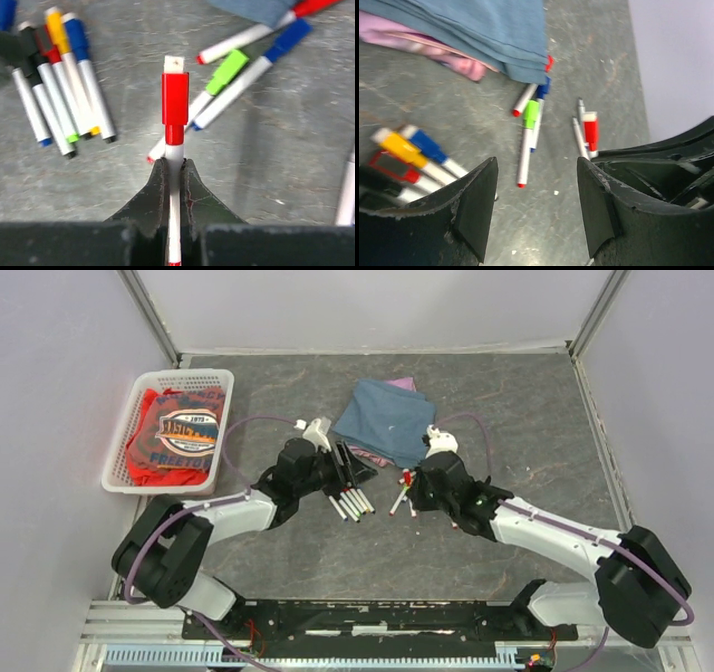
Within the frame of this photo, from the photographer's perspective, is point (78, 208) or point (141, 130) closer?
point (141, 130)

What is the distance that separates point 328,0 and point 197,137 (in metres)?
0.125

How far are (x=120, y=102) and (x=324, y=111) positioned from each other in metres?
0.155

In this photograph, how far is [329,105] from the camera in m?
0.198

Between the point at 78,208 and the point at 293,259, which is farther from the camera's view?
the point at 78,208

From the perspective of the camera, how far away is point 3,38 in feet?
0.574

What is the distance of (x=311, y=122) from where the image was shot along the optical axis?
20.2 cm

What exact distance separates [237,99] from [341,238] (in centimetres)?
18.8

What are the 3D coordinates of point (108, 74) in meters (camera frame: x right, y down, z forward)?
(-0.057, -0.049, 0.246)

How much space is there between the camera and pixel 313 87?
0.657ft

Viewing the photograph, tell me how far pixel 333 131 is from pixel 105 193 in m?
0.185

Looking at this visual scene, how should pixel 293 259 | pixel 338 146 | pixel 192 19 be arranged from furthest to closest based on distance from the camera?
pixel 192 19
pixel 338 146
pixel 293 259

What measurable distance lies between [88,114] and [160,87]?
0.065 m

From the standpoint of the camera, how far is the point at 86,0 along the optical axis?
248mm

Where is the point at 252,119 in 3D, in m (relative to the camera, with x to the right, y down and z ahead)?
(0.055, -0.010, 0.214)

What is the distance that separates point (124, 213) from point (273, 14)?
0.523 feet

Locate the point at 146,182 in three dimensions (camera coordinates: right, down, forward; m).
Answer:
(-0.026, 0.040, 0.242)

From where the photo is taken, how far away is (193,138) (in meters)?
0.227

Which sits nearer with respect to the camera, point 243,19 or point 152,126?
point 243,19

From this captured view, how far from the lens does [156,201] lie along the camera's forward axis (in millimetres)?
91

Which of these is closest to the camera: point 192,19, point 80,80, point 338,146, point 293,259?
point 293,259

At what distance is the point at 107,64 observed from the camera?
9.67 inches

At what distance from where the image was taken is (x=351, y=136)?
195 millimetres
